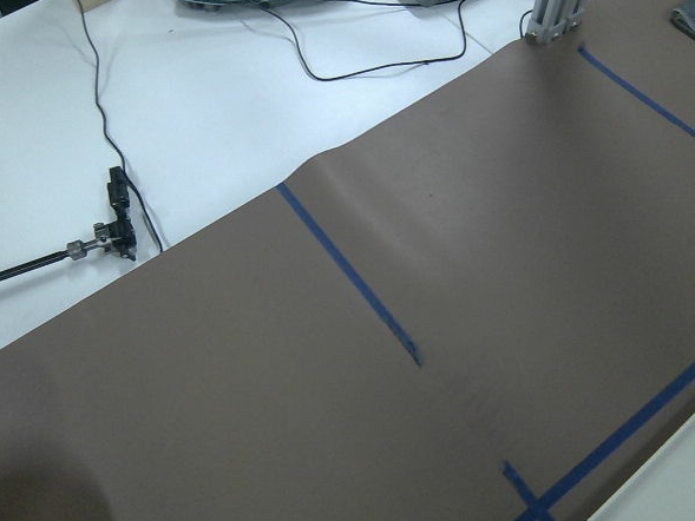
the point at <420, 18> minus the point at <181, 236> depth (mm): 133
the point at <64, 24> distance to camera (mm): 781
the point at <338, 505> vs the point at <381, 66> farther: point at <381, 66>
